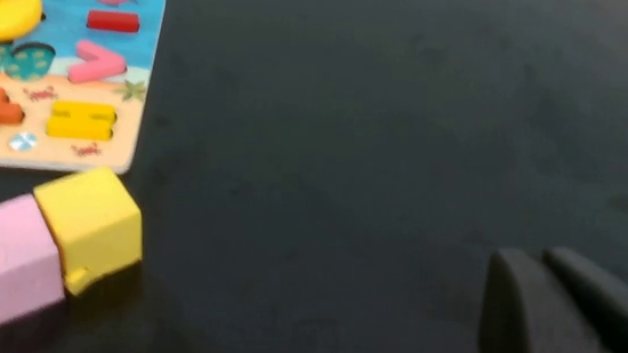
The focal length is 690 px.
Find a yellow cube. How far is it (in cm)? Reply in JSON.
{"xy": [93, 219], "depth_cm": 28.2}
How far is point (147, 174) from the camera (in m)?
0.350
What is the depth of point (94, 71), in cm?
39.1
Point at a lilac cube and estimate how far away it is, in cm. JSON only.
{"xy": [3, 259], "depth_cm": 26.4}
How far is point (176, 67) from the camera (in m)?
0.414
